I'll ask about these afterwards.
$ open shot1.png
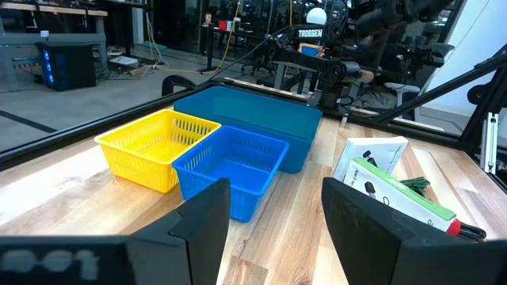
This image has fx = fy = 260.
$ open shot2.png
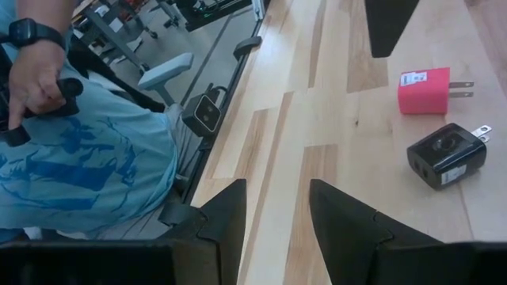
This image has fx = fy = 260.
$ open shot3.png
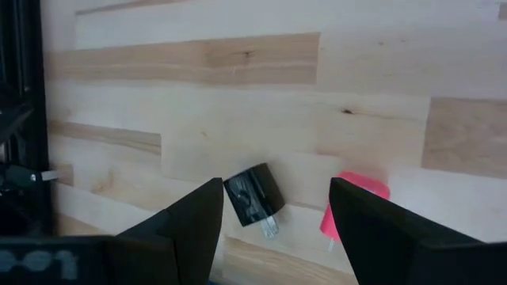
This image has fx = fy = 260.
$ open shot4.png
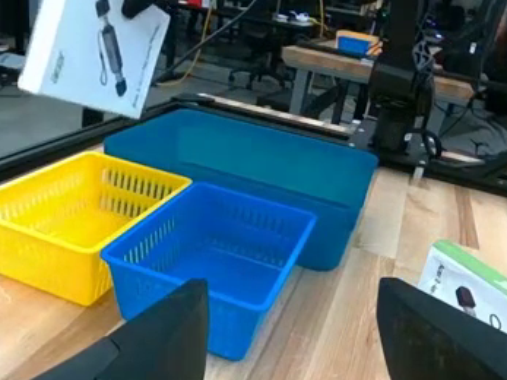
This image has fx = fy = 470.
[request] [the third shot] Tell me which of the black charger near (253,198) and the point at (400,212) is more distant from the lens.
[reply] black charger near (253,198)
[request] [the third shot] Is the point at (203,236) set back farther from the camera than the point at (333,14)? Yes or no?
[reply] no
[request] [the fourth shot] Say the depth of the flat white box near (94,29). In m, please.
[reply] 0.30
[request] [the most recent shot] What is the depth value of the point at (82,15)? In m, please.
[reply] 0.29
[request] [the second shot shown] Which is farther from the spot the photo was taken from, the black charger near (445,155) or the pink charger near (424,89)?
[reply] pink charger
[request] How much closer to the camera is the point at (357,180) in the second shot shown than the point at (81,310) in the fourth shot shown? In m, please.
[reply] 0.09
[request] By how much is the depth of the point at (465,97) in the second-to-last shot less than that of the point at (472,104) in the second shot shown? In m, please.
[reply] 0.08
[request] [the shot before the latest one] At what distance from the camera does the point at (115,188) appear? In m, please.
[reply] 0.31
